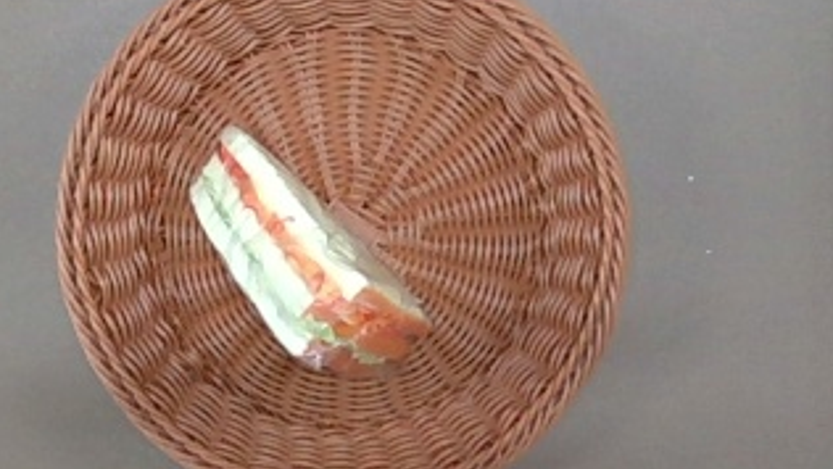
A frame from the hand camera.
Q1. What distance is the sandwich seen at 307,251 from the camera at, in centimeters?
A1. 47.0 cm.

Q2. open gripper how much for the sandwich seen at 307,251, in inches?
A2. 2.2 in.

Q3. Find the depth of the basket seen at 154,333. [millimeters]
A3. 565 mm.

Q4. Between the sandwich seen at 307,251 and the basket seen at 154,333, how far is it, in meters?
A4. 0.134 m.

